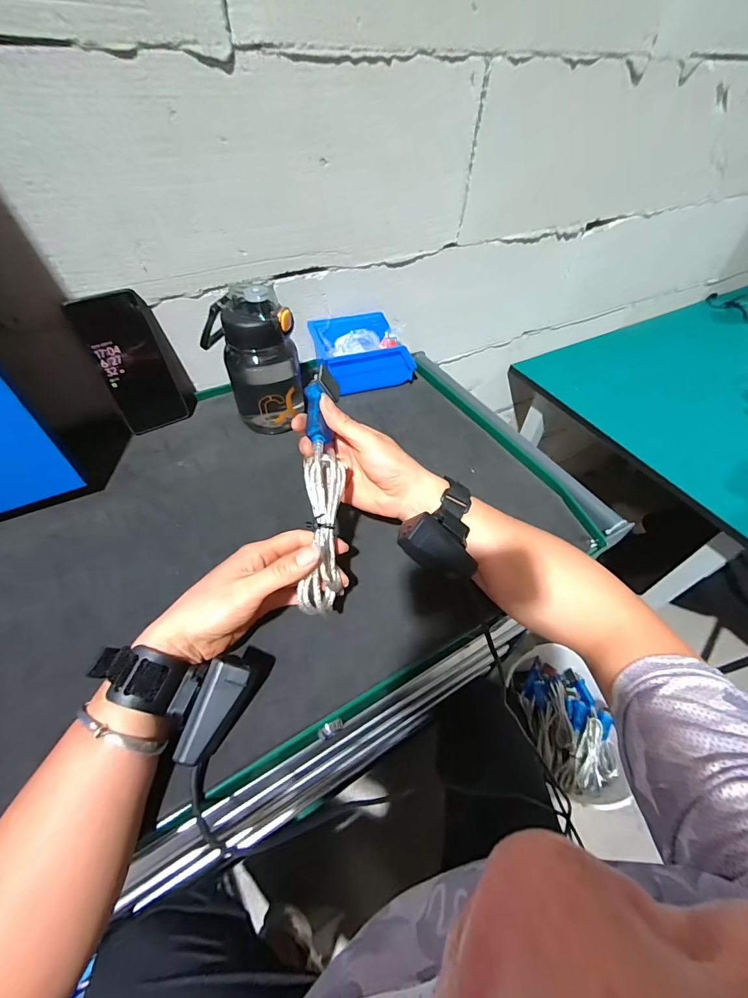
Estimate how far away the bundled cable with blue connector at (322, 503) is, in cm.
34.4
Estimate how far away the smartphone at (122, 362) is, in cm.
47.6
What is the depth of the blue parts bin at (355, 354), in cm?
57.8
